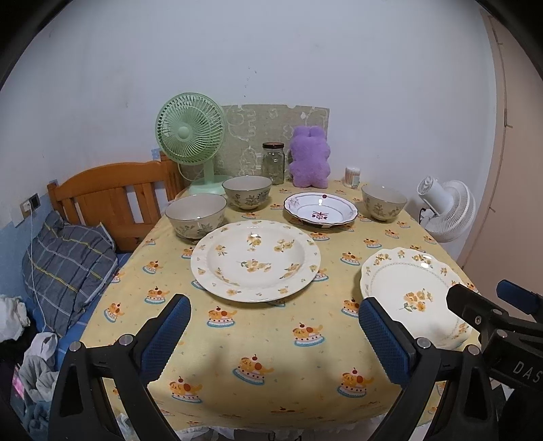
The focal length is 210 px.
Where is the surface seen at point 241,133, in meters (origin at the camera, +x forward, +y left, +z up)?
(0.678, 0.115, 0.372)

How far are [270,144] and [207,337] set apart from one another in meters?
0.587

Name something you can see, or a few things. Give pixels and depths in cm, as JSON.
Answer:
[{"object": "green fan", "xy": [190, 132], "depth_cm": 46.5}, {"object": "round floral plate", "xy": [255, 260], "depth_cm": 35.2}, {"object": "scalloped floral plate", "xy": [412, 295], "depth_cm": 27.2}, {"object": "red-patterned dish", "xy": [321, 211], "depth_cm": 51.5}]

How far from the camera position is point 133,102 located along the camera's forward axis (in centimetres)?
55.6

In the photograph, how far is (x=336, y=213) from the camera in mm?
506

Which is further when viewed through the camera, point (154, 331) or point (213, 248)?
point (213, 248)

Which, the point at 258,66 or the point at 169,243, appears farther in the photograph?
the point at 258,66

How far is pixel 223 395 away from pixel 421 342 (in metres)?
0.197

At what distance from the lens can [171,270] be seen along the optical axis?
0.330m

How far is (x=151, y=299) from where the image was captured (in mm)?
273

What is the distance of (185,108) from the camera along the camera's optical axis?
433 millimetres

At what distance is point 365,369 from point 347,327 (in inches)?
2.58

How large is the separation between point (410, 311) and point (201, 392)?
296 millimetres

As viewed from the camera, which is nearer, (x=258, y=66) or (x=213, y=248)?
(x=213, y=248)

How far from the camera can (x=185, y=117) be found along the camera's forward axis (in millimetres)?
444

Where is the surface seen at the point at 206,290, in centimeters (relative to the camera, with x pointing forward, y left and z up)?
(29.8, 10.2, -8.2)

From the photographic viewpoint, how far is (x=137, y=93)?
53.8 cm

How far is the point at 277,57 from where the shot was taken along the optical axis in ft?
1.719
